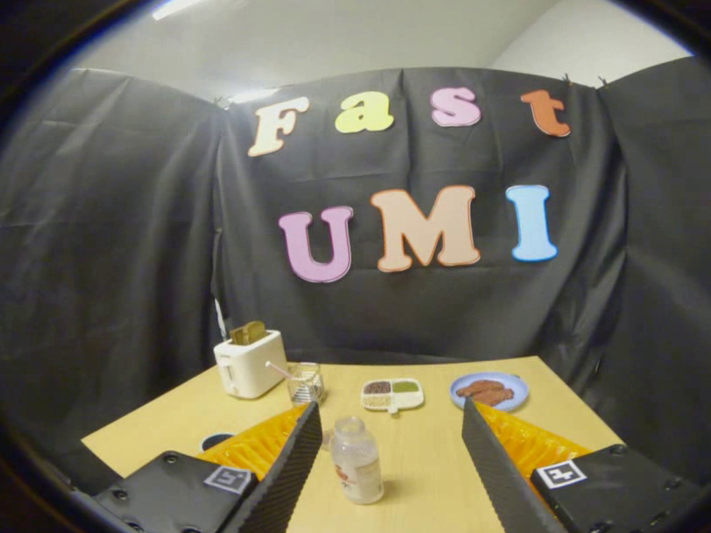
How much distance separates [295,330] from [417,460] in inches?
31.69

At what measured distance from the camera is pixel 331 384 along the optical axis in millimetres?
762

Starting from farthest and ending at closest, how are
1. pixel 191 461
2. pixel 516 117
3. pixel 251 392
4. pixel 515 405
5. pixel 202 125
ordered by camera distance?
pixel 202 125 > pixel 516 117 > pixel 251 392 > pixel 515 405 > pixel 191 461

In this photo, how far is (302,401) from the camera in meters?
0.627

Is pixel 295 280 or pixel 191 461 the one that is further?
pixel 295 280

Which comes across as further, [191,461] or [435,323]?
[435,323]

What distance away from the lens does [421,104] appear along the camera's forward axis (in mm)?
932

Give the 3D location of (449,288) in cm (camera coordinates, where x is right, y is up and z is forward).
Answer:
(31.0, -8.2, 91.5)

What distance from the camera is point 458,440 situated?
1.378 ft

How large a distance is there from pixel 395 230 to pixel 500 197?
384mm

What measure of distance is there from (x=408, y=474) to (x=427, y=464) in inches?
1.74

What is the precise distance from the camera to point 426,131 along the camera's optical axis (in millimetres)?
931

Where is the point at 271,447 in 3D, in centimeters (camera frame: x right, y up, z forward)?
(-3.8, -8.2, 9.2)

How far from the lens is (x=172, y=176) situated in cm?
96.9

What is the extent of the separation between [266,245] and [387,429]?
2.926 feet

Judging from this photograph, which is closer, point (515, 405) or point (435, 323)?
point (515, 405)

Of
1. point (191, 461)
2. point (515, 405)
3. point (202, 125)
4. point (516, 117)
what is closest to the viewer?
point (191, 461)

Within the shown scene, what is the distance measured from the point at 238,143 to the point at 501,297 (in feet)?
4.397

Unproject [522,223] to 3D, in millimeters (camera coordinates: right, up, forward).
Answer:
(548, 178, 834)

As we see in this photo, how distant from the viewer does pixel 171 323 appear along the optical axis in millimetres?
937

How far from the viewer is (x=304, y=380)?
2.024ft

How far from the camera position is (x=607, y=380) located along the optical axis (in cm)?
67.8

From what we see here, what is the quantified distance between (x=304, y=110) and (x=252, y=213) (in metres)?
0.565
